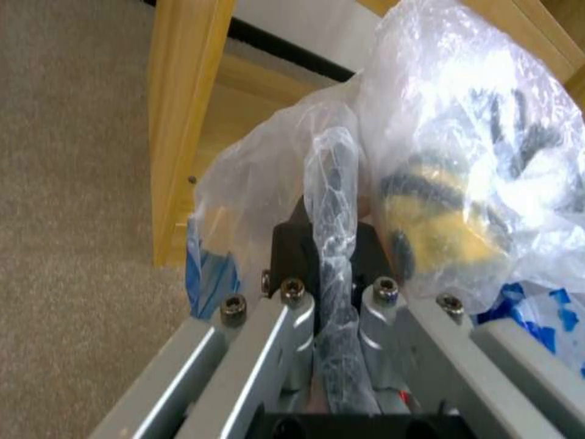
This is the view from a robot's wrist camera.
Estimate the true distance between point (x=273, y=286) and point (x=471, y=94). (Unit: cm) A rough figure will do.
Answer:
Approximately 10 centimeters.
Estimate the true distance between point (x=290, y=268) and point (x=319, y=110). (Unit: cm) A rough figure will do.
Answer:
Approximately 6 centimeters.
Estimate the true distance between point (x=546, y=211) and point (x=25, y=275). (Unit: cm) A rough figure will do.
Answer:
Approximately 56 centimeters.
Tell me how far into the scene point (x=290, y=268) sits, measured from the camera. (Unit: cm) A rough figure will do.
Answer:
The depth is 10 centimeters.
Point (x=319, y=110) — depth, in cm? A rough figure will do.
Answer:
Approximately 13 centimeters.
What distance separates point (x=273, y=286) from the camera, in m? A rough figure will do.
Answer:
About 0.10 meters from the camera.
